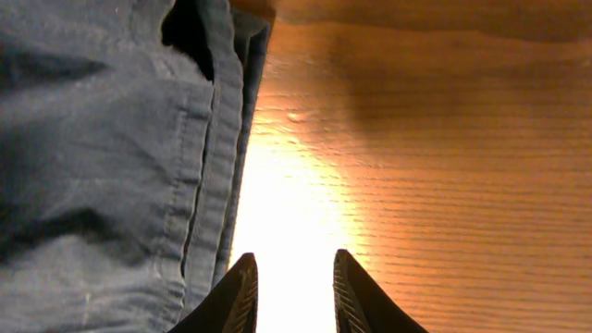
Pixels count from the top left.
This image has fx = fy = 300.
Looking at this photo, what's the depth of the surface at (87, 38) in m? Just the number.
0.129
How far is the surface at (100, 36) from where the picture was taken in m? Just the number.
0.128
Tell me if the surface at (484, 138) is beyond 0.2 meters from the camera.
No
Distance, the surface at (100, 36) to the surface at (136, 307) in m? Just the number.
0.147
Which one is farther, camera-wise: the surface at (158, 224) or the surface at (474, 135)?
surface at (158, 224)
How far is it from the surface at (484, 138) over to the surface at (87, 38) in m? Just the number.
0.176
Which is closer: the surface at (136, 307), the surface at (176, 151)?
surface at (176, 151)
Estimate the real-world distance between the surface at (474, 135) and the surface at (176, 151). (Unit: m) Just the number.
0.134
